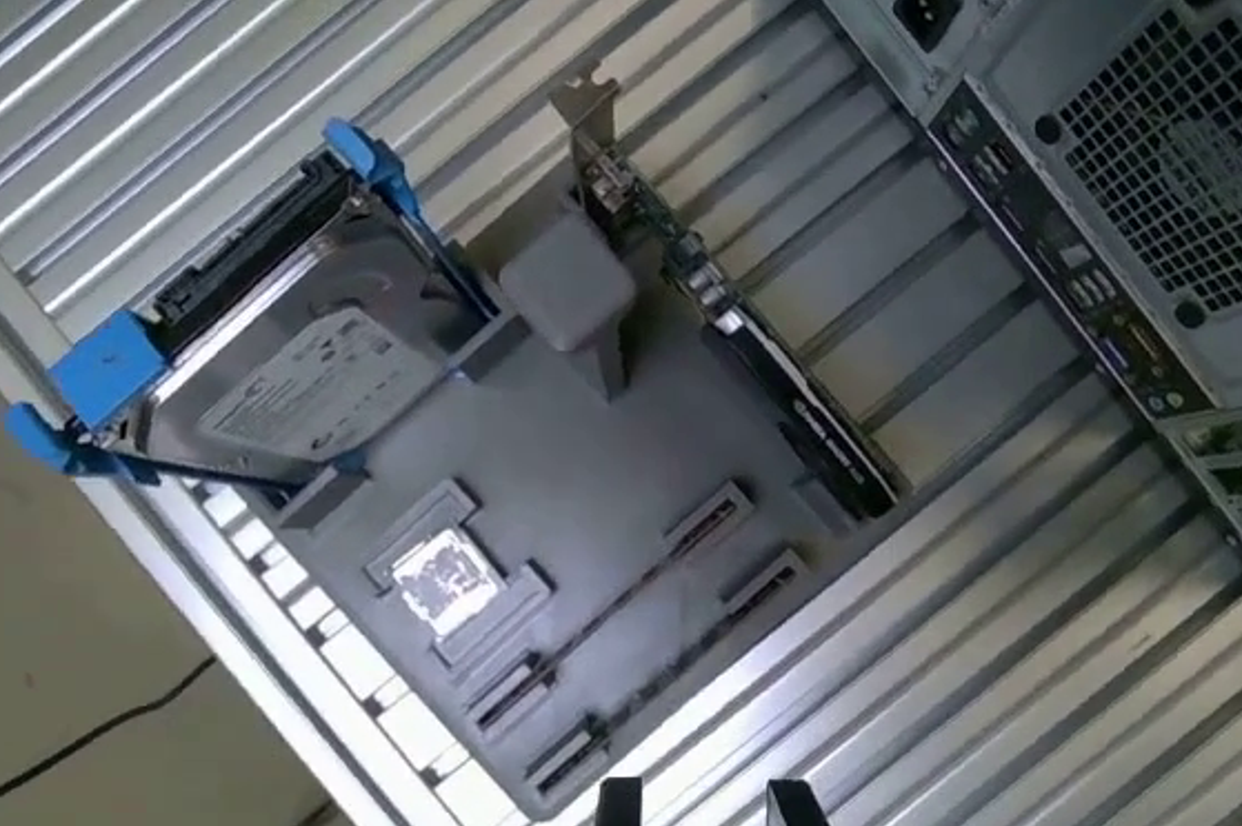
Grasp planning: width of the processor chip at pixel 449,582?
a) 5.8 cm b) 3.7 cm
b
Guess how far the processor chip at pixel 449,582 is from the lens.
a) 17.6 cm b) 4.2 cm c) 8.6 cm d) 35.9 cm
d
